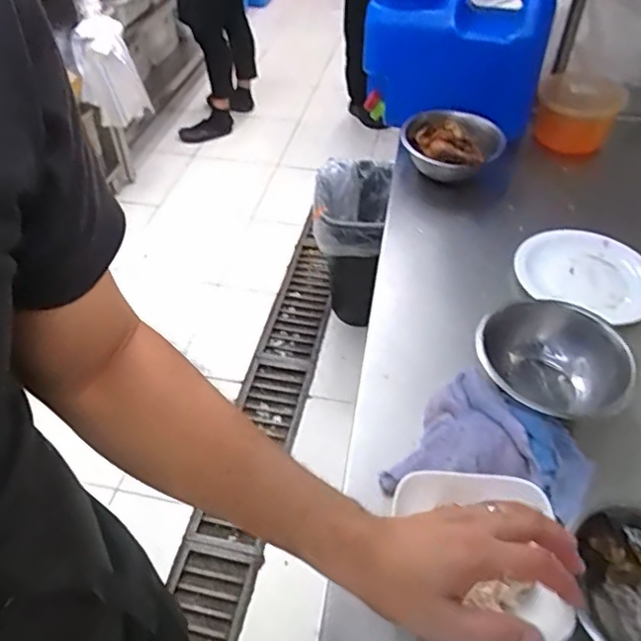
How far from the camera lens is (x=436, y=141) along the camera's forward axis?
924 mm

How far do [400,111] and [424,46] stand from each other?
11.4cm

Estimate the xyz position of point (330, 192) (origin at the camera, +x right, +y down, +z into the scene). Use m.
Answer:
(0.031, -0.390, 1.744)

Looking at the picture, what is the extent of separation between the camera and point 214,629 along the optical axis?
1313mm

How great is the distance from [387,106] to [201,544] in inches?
43.43

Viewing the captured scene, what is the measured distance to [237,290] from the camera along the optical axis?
84.16 inches

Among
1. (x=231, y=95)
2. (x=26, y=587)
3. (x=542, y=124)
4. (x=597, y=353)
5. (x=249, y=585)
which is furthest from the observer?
(x=231, y=95)

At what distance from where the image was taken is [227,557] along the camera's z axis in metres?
1.42

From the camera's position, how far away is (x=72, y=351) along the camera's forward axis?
0.42 m

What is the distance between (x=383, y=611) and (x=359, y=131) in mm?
2479

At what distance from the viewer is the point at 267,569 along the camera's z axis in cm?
139.5

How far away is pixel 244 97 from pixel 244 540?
203.2 cm

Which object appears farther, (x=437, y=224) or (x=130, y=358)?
(x=437, y=224)

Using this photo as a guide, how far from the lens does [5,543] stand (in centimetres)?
29.7

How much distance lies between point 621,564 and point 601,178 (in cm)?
70.6

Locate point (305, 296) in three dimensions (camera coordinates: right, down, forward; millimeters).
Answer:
(-54, -86, 2032)

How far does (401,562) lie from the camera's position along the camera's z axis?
0.39m

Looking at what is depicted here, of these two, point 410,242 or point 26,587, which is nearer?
point 26,587

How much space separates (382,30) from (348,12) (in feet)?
4.88

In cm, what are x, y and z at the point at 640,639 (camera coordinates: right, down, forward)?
(27.3, 27.2, 49.5)

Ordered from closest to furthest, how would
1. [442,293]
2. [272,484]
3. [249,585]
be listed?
[272,484] → [442,293] → [249,585]

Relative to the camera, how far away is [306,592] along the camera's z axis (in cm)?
135.2
